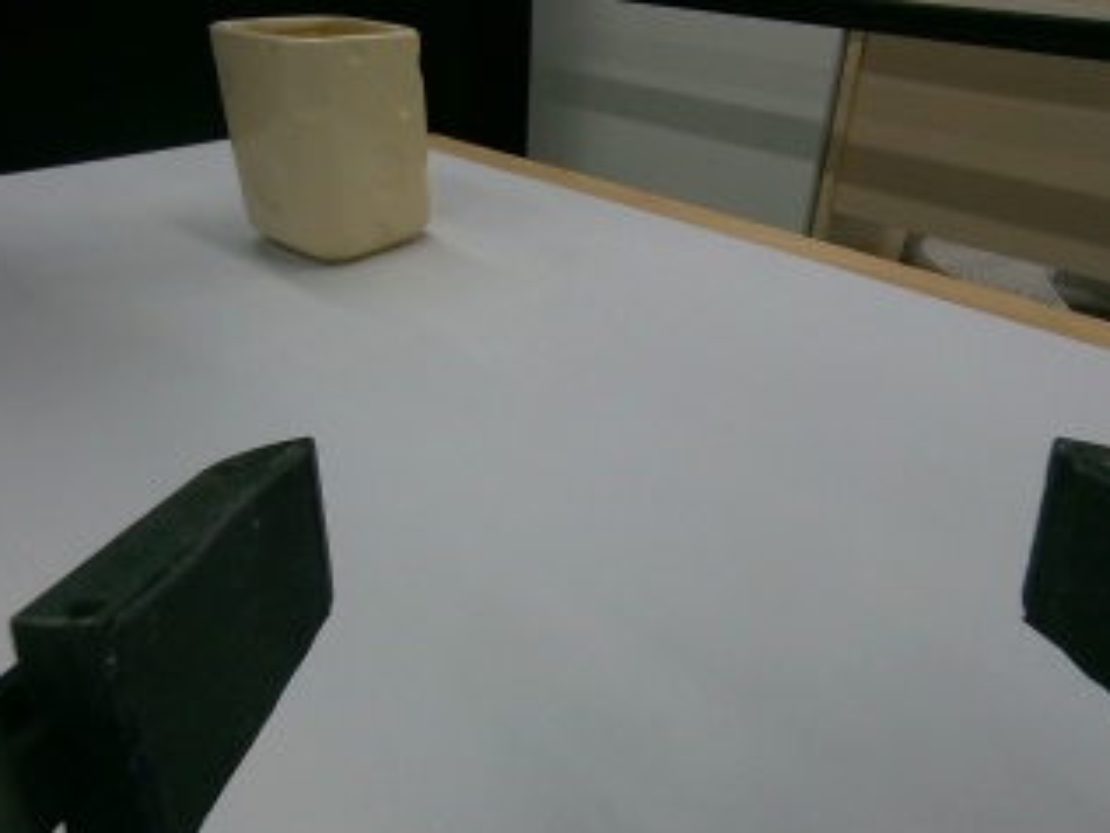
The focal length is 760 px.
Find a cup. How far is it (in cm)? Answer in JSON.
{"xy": [316, 71], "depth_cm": 34.9}
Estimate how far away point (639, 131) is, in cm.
167.9
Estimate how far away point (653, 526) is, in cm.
24.0
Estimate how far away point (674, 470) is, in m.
0.266
